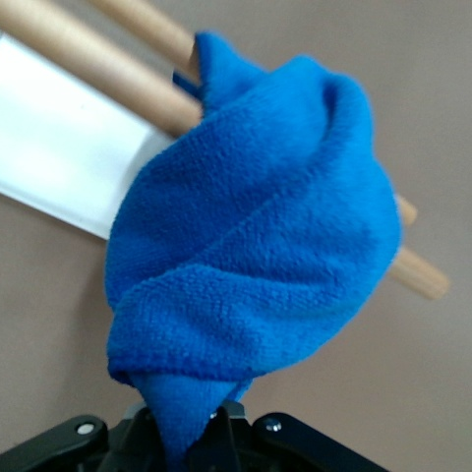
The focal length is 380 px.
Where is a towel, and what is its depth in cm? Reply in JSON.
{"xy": [255, 236], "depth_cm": 10.0}
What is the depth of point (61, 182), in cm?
22.8
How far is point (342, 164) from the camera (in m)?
0.105
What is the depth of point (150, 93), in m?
0.116
